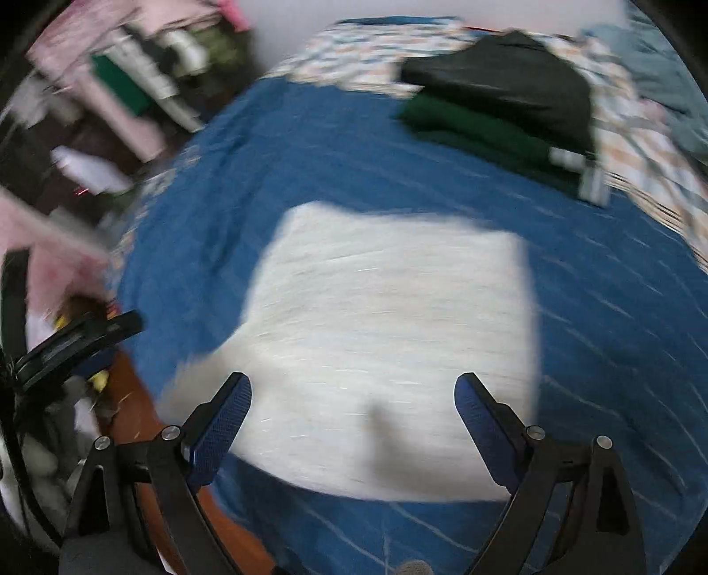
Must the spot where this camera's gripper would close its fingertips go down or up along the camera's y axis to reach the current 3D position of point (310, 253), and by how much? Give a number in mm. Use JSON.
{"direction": "up", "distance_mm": 71}

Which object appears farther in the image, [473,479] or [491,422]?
[473,479]

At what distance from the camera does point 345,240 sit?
0.782ft

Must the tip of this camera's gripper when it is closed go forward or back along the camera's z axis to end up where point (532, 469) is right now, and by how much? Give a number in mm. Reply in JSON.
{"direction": "back", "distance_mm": 82}

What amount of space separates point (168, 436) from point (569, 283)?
0.856 feet

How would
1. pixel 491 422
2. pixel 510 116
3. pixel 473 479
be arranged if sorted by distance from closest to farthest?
pixel 491 422 < pixel 473 479 < pixel 510 116

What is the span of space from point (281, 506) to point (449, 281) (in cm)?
23.6

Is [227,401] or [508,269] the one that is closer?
[227,401]

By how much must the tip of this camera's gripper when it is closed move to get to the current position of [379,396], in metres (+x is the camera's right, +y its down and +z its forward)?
(0.017, 0.040, 0.058)

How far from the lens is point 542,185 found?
0.197 m

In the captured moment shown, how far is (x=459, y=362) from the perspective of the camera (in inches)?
7.10

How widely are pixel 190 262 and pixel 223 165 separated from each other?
17.7 centimetres

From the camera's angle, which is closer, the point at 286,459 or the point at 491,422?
the point at 491,422

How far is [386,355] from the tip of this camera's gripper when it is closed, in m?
0.072

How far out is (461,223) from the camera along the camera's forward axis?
0.212m

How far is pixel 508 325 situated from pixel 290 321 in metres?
0.178

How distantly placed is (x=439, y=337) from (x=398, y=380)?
0.044 metres

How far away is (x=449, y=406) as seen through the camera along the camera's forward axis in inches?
6.72

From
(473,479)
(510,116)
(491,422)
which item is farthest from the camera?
(510,116)

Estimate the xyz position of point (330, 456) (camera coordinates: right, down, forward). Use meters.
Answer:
(-0.018, 0.125, 0.177)

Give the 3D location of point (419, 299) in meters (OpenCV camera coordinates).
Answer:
(0.051, 0.007, 0.204)

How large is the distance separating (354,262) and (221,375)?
16.3 centimetres

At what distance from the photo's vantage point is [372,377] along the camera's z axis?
193mm

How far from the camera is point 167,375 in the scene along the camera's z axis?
0.821 ft

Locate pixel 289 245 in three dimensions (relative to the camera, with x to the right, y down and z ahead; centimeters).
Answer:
(-6.2, -4.5, 25.5)

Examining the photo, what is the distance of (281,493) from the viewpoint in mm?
173

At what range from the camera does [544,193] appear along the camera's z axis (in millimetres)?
194
